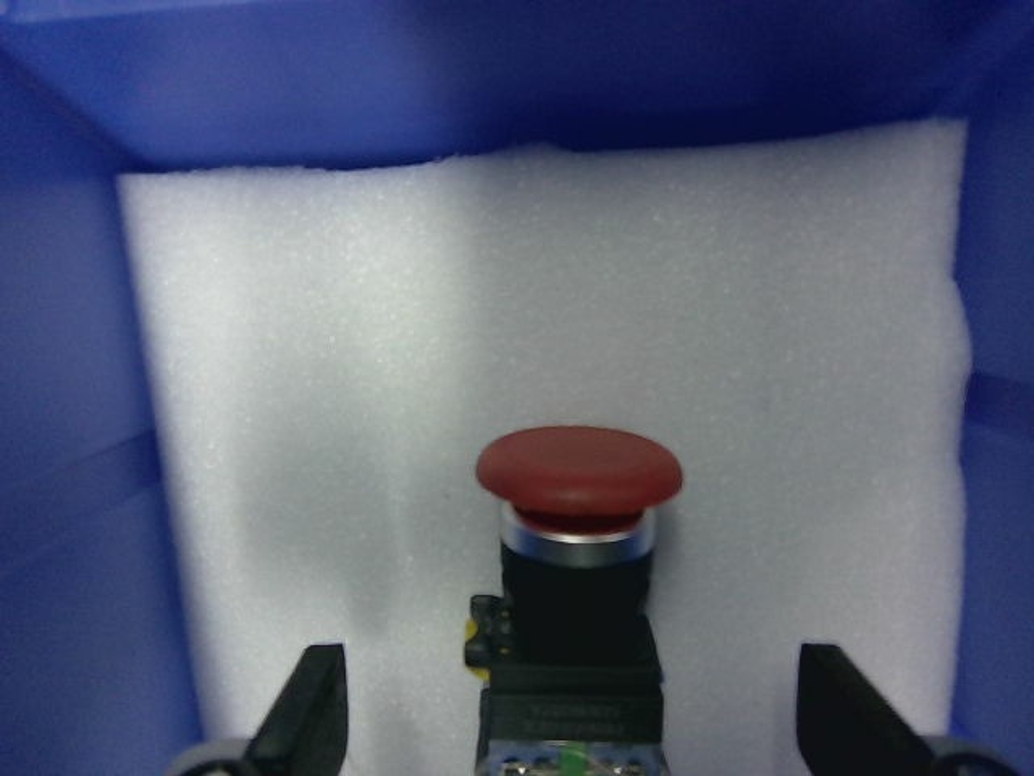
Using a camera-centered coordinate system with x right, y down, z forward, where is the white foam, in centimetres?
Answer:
(4.7, -1.8, 15.6)
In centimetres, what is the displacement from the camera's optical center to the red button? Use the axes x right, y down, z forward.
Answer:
(0.9, 1.5, 12.7)
